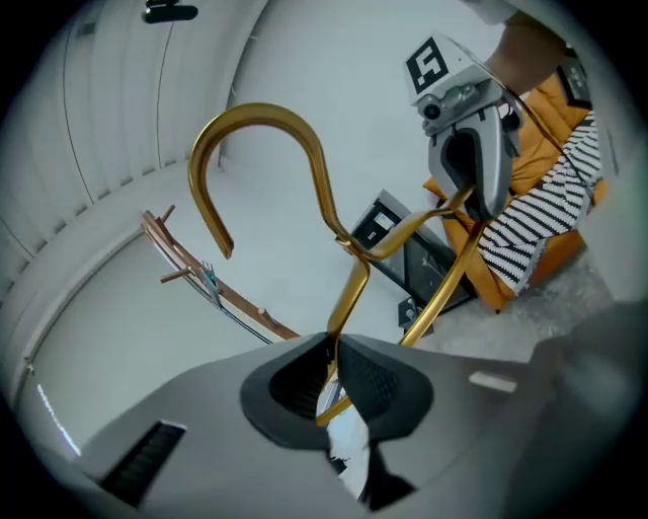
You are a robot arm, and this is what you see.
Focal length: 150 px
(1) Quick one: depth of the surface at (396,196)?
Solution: 42.8 inches.
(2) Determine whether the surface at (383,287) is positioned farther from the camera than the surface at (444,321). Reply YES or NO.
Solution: YES.
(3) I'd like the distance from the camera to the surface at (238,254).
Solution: 40.0 inches.
